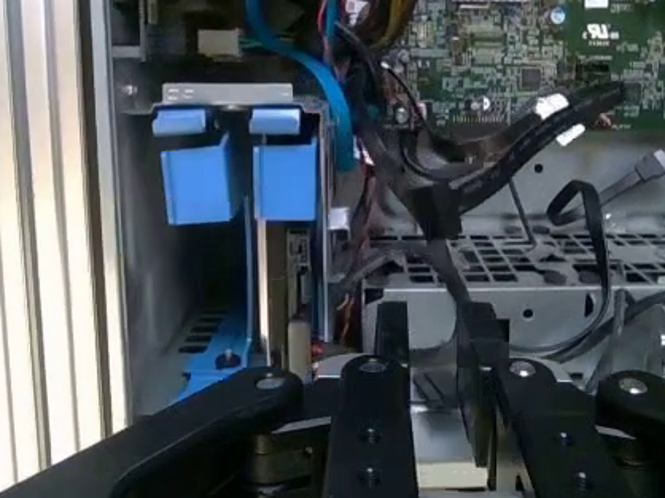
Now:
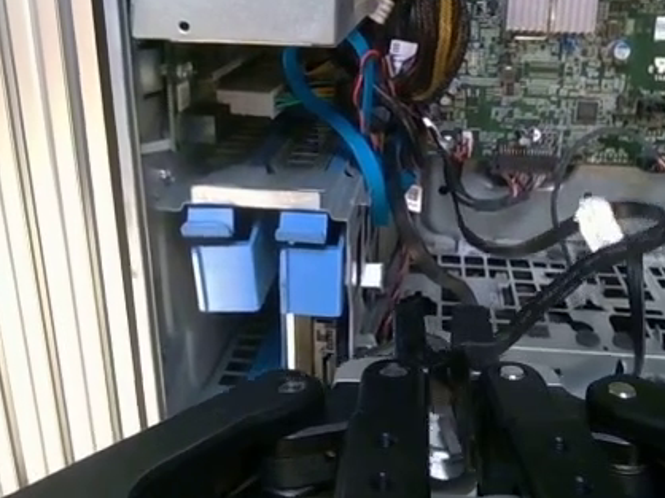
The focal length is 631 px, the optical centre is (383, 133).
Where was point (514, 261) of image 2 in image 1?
[474, 236]
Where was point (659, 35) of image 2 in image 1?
[589, 3]
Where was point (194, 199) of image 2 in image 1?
[165, 98]
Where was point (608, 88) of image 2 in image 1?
[548, 54]
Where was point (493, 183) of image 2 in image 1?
[447, 159]
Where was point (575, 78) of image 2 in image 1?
[517, 47]
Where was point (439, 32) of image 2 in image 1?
out of view
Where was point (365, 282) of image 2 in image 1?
[331, 224]
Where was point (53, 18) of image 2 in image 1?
[1, 14]
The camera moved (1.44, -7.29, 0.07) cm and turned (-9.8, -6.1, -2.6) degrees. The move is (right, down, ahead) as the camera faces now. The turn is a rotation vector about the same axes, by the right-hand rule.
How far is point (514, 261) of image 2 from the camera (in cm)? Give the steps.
Same point in image 1: (474, 236)
Lens distortion: small
Without the rotation = (474, 236) rotated by (9.8, 6.1, 2.6) degrees = (540, 134)
Shift in y = 134 − 261 = -127 px
Pixels from centre = 134 − 133 = 1 px
Depth = (focal length × move down − pixels from centre × move ahead) ÷ shift = (631 × (-7.29) − 1 × 0.07) ÷ (-127) = (-4599.99 − 0.07) ÷ (-127) = -4600.06 ÷ (-127) = 36.2 cm
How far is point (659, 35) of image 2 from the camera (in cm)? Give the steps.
Same point in image 1: (589, 3)
Lens distortion: small
Without the rotation = (589, 3) rotated by (9.8, 6.1, 2.6) degrees = (689, -111)
Shift in y = -111 − 35 = -146 px
Pixels from centre = -111 − 133 = -244 px
Depth = (focal length × move down − pixels from centre × move ahead) ÷ shift = (631 × (-7.29) − (-244) × 0.07) ÷ (-146) = (-4599.99 − (-17.08)) ÷ (-146) = -4582.91 ÷ (-146) = 31.4 cm
